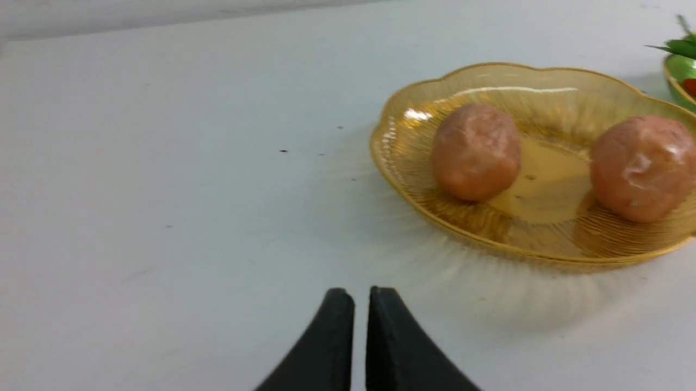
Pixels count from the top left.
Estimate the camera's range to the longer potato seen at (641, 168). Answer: Maybe 315 millimetres.
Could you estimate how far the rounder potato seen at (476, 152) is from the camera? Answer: Its depth is about 334 millimetres.
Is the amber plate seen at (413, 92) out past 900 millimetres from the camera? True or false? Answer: false
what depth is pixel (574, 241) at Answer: Around 340 millimetres.
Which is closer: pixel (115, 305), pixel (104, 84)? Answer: Pretty sure it's pixel (115, 305).
